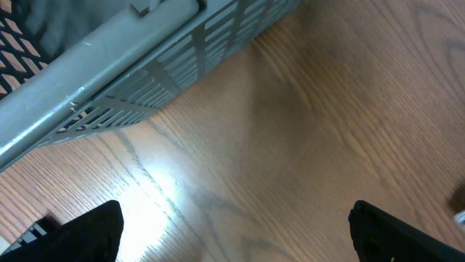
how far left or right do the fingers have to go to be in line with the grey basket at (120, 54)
Left: 3.8 centimeters.
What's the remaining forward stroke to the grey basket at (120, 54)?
1.3 centimeters.
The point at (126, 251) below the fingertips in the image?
Yes.
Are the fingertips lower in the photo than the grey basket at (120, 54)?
Yes.
